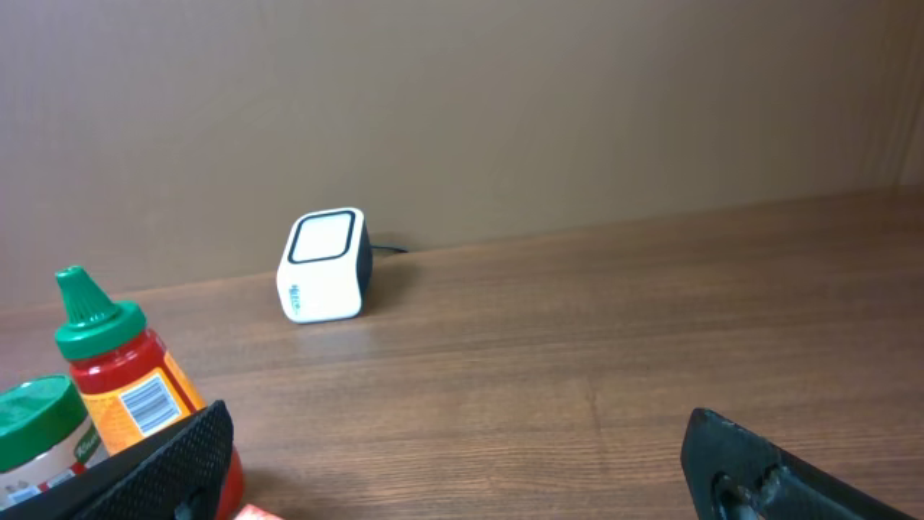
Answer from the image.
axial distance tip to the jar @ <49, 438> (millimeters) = 143
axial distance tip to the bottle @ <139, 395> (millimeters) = 127
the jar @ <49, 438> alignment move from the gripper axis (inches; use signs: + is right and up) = -10.0, -6.0
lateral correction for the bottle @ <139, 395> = left
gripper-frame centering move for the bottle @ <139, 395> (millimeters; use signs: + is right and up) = -175, -103
